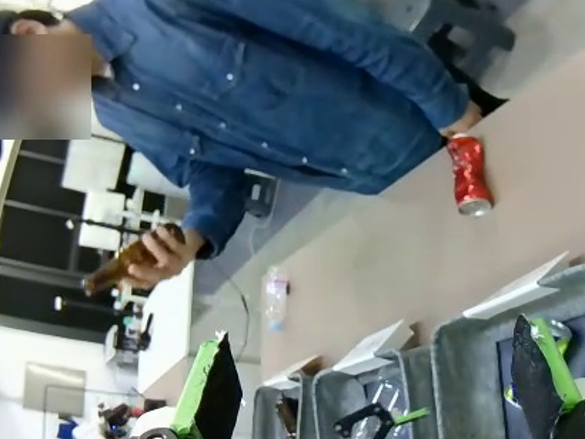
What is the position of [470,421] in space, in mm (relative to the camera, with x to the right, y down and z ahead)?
(239, 280, 652)

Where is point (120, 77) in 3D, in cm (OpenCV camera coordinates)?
(-30.1, -24.2, 84.9)

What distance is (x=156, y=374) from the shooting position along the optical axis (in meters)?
2.517

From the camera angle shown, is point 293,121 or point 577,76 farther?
point 293,121

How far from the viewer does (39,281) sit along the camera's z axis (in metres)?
5.979

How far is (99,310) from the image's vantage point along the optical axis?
6119mm

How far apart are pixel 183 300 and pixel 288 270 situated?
0.997 meters

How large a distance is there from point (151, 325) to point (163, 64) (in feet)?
7.109

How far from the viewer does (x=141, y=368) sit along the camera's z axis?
2.860 meters

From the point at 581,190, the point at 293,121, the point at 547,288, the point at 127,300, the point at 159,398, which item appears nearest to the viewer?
the point at 547,288

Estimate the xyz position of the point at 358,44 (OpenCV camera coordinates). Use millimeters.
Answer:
(104, -285, 812)

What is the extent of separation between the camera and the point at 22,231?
6.074m

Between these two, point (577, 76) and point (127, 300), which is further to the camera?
point (127, 300)

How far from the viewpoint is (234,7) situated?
76.0 centimetres

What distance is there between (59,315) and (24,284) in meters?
0.583

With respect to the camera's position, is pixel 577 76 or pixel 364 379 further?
pixel 364 379

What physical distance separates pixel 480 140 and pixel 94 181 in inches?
198.33

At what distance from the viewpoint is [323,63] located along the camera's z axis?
2.822ft

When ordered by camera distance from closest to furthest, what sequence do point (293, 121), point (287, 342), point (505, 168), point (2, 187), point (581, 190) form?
point (581, 190) < point (505, 168) < point (293, 121) < point (287, 342) < point (2, 187)

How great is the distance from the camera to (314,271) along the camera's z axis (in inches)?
49.01

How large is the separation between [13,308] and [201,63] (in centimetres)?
594.5

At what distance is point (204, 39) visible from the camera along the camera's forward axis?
2.549 feet

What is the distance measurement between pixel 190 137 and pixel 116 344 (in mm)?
5038
